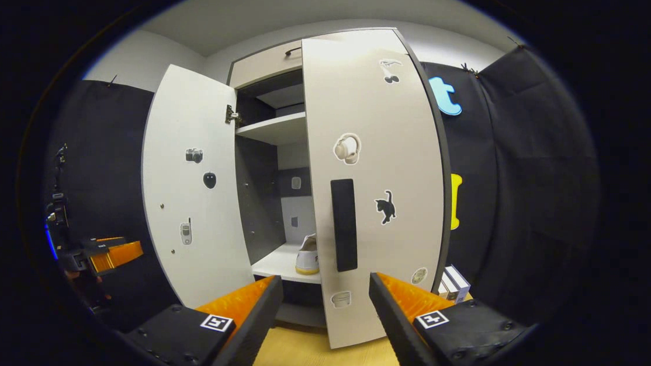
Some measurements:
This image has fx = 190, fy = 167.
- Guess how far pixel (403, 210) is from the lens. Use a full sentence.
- Pixel (403, 210) appears at a camera distance of 32.2 centimeters.
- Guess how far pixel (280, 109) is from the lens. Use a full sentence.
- Pixel (280, 109) appears at a camera distance of 69.8 centimeters.
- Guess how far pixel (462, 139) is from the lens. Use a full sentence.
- Pixel (462, 139) appears at a camera distance of 74.5 centimeters.
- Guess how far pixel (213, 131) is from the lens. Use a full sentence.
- Pixel (213, 131) appears at a camera distance of 36.2 centimeters.
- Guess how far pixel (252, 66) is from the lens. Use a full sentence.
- Pixel (252, 66) appears at a camera distance of 41.1 centimeters.
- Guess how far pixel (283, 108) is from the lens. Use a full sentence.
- Pixel (283, 108) appears at a camera distance of 69.5 centimeters.
